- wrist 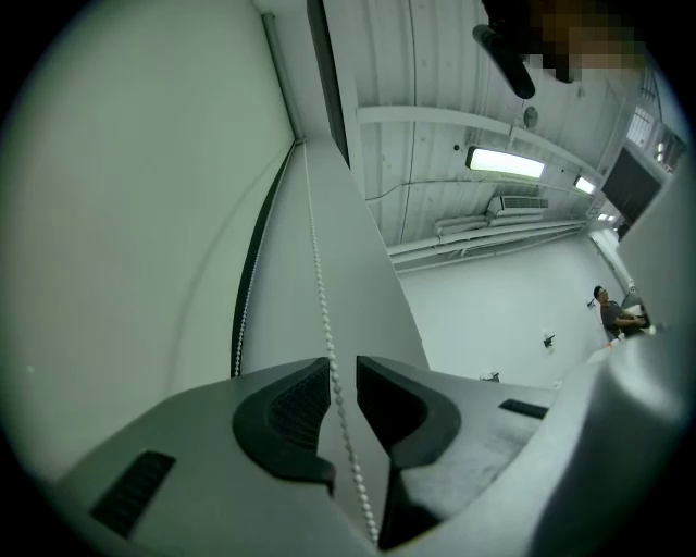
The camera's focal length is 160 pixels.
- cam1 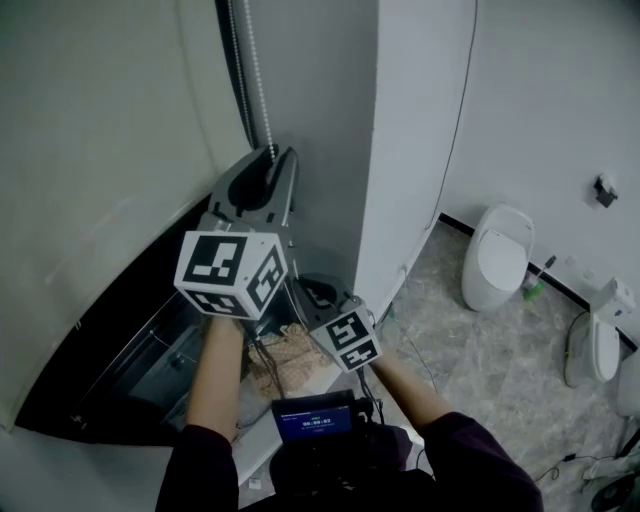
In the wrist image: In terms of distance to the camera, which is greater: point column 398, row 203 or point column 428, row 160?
Point column 398, row 203
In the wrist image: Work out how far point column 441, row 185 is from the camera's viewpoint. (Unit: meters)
About 1.566 meters
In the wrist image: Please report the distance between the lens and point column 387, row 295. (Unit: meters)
About 0.219 meters
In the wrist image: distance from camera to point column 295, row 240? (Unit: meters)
About 0.310 meters
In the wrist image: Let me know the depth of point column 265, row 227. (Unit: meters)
About 0.340 meters
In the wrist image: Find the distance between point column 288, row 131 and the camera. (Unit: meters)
About 0.596 meters
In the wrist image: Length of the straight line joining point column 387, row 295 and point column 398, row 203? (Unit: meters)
About 1.815 meters
